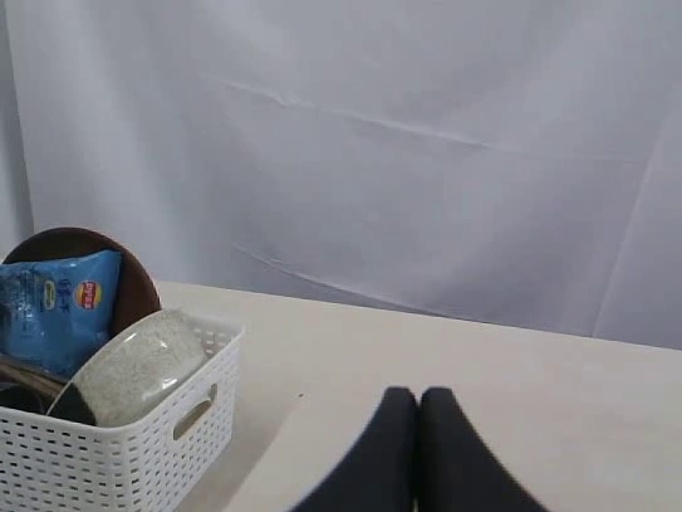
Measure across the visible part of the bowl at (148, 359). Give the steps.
Physical size ≈ 4.6 cm
Opposite edges: (102, 349), (153, 408)
Size in the image = sqrt((153 - 102)^2 + (408 - 349)^2) = 78 px
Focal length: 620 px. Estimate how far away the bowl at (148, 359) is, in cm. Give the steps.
Distance from the camera = focal length * physical size / size in the image = 620 * 4.6 / 78 = 36.6 cm
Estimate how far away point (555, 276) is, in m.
0.86
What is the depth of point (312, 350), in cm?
59.1
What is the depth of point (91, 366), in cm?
35.8
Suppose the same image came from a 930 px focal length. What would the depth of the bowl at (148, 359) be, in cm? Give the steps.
Distance from the camera = focal length * physical size / size in the image = 930 * 4.6 / 78 = 54.8 cm
